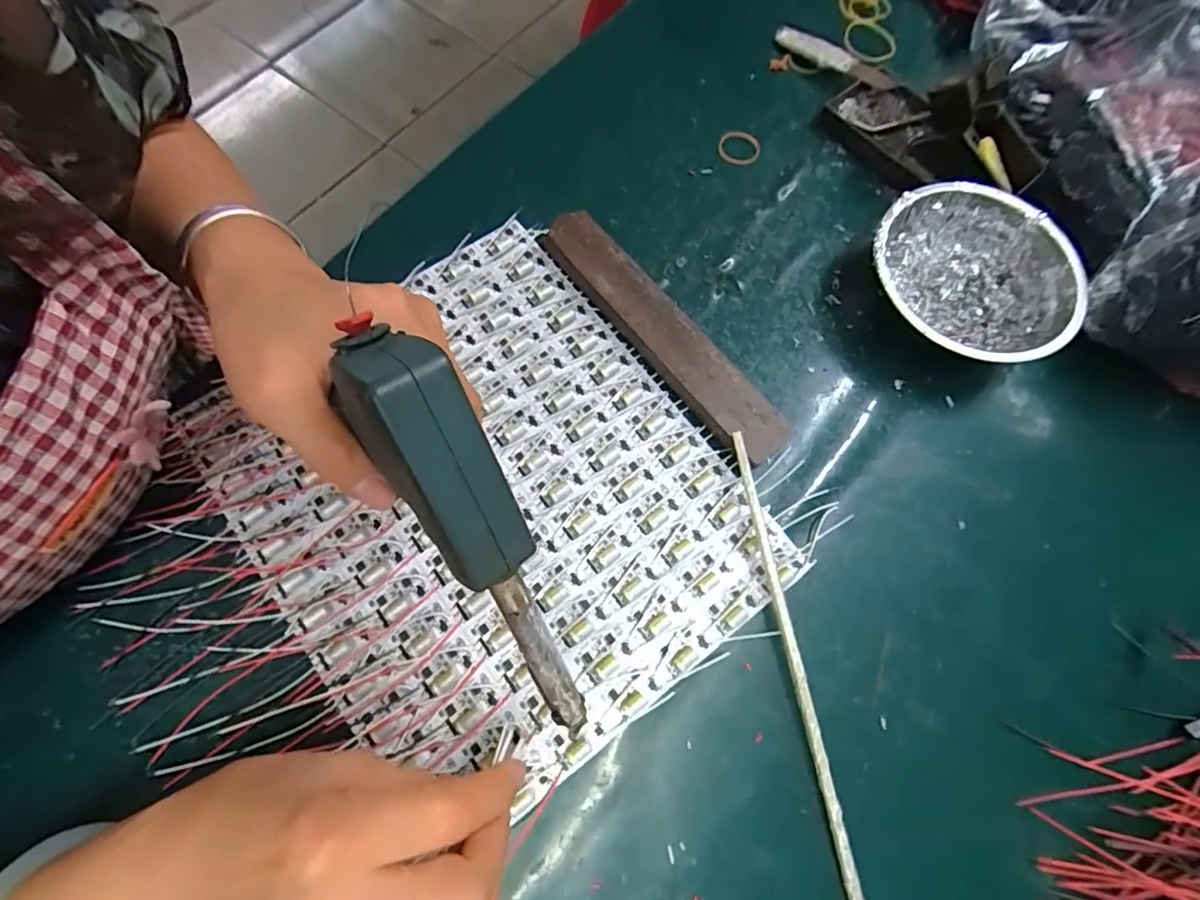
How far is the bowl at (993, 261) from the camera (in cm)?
34.7
